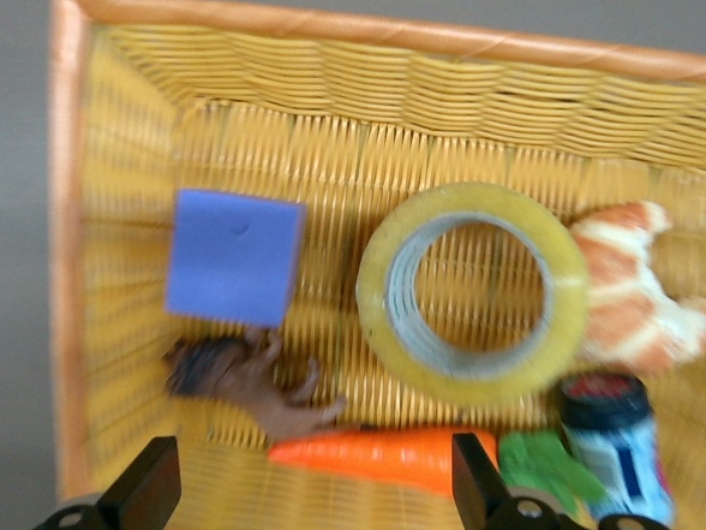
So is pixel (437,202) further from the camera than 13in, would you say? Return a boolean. false
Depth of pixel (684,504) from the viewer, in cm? The depth is 27.6cm.
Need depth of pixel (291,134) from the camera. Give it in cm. 28.3cm.
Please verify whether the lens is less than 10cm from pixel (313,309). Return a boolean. false
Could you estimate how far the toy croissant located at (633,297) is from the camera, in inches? The toy croissant located at (633,297) sits about 9.9in away.
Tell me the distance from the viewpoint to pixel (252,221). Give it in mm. Roughly 234mm from the viewpoint.
